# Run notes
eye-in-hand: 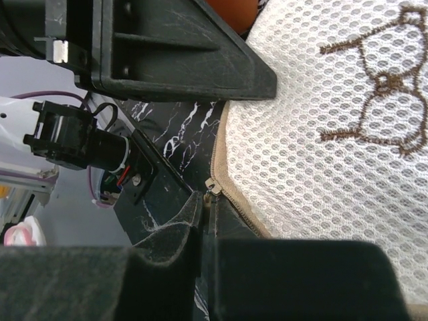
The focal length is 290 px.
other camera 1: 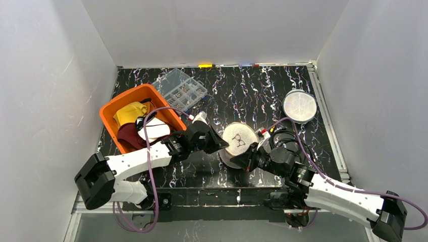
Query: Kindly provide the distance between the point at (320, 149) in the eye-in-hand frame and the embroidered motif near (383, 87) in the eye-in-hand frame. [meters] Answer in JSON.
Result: {"answer_m": 0.033}
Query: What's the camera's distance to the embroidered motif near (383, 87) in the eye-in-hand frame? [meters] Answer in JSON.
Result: {"answer_m": 0.108}
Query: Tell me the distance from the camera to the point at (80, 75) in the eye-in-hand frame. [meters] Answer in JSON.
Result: {"answer_m": 0.138}
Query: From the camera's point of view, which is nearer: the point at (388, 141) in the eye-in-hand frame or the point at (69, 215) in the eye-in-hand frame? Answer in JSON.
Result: {"answer": "point at (388, 141) in the eye-in-hand frame"}
